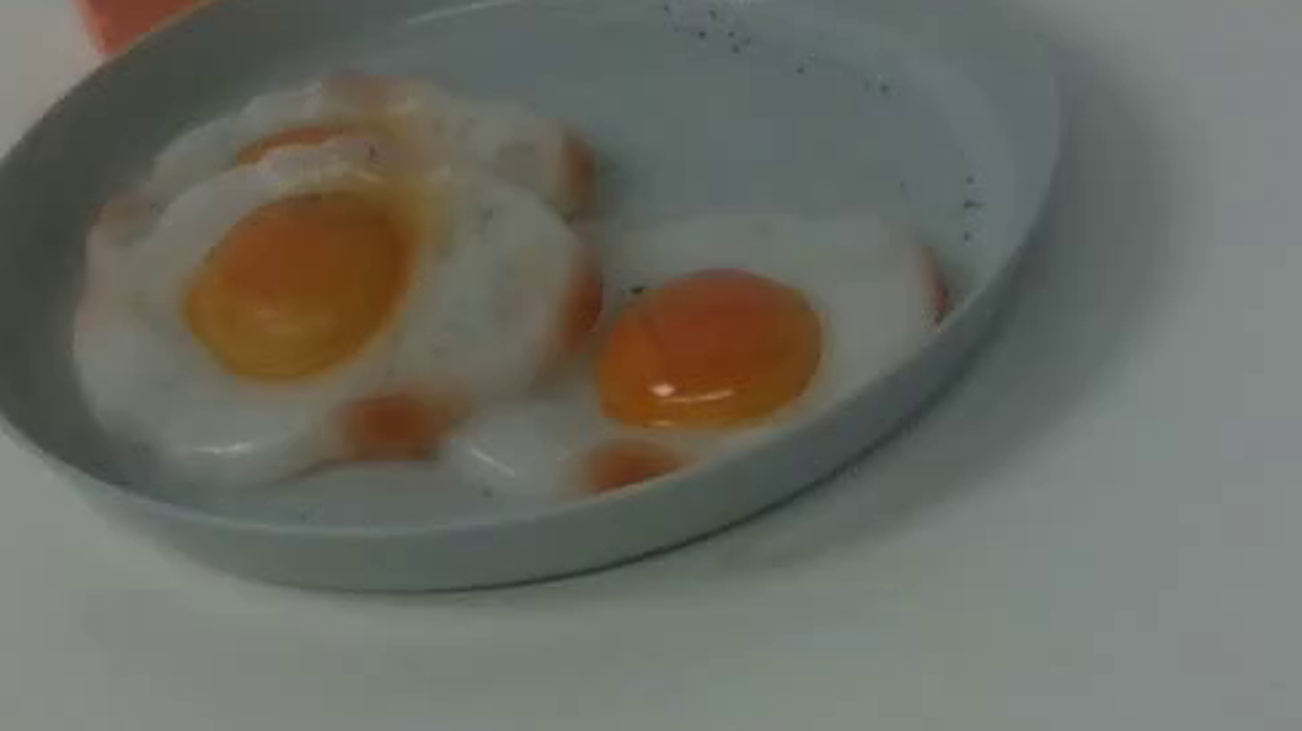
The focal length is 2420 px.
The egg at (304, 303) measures 9.2 cm across.
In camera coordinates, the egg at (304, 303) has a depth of 39.1 cm.
